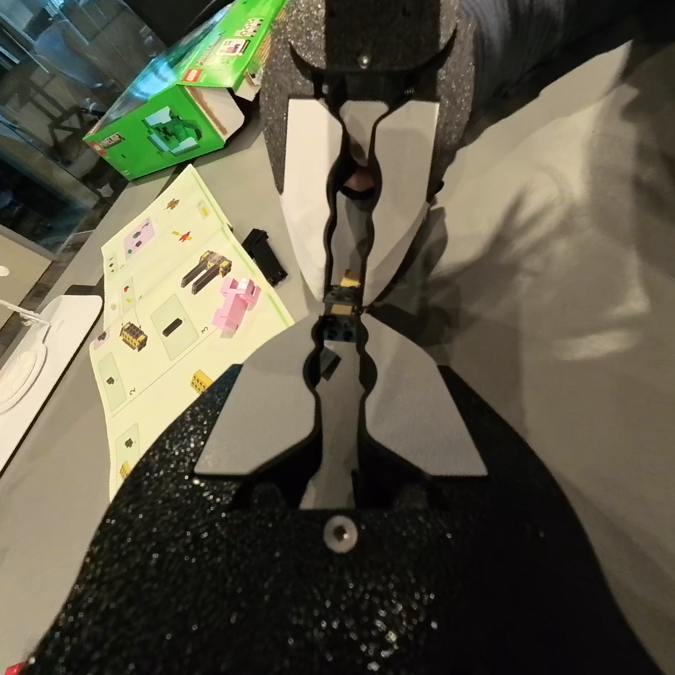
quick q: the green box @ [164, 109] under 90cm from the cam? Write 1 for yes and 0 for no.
1
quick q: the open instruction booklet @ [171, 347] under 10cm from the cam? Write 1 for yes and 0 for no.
0
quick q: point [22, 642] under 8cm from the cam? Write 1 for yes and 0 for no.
0
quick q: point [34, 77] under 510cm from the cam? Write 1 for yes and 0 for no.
1
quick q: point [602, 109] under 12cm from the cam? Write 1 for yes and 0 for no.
0
